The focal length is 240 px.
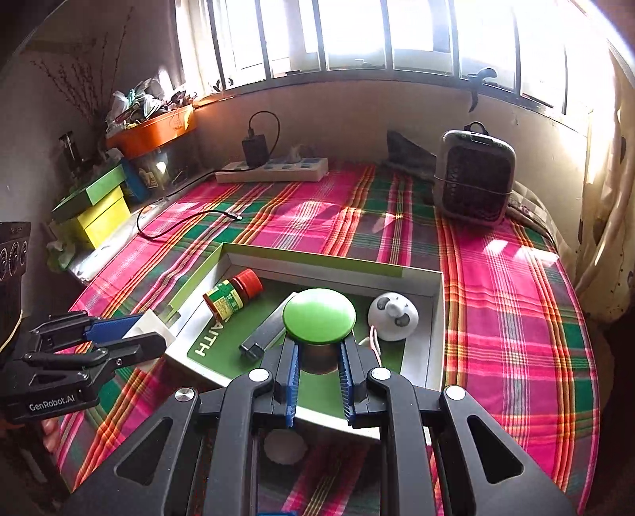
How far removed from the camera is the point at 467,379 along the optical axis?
0.158 m

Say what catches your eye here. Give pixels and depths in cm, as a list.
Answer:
- bottle [232, 296]: 22.0 cm
- green-topped jar [318, 316]: 10.8 cm
- tray [435, 341]: 17.6 cm

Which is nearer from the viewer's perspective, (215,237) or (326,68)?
(215,237)

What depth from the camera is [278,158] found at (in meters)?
0.519

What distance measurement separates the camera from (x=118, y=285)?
295 mm

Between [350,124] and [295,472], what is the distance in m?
0.562

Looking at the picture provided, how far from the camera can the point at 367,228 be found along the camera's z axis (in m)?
0.323

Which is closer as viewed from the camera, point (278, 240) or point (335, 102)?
point (278, 240)

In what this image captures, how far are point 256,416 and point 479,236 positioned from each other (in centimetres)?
34.9

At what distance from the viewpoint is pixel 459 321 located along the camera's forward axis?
0.200 metres

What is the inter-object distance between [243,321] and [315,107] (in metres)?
0.465

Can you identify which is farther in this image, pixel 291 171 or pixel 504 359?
pixel 291 171

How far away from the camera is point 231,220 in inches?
14.89

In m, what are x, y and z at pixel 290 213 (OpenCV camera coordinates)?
(-0.039, -0.082, 0.368)

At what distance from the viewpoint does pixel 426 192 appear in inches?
15.32

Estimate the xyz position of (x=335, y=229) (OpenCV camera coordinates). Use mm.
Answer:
(26, -50, 327)

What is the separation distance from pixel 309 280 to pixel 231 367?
118mm

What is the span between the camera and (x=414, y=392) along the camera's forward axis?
0.067m
